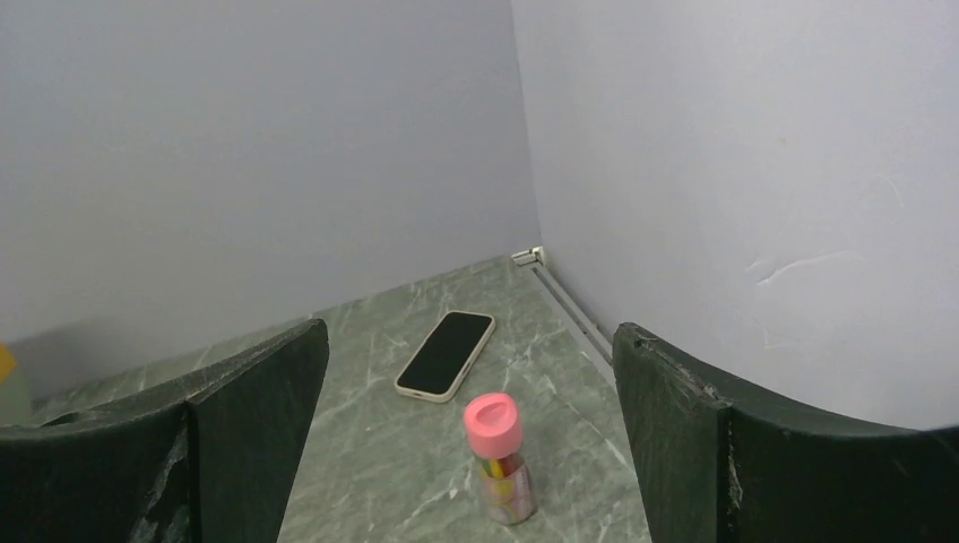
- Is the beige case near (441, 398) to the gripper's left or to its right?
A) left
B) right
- A) left
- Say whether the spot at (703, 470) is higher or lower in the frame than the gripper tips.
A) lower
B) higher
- A) lower
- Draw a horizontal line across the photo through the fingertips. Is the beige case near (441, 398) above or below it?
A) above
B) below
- B) below
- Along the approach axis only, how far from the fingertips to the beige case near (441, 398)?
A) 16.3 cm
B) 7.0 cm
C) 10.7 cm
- A) 16.3 cm
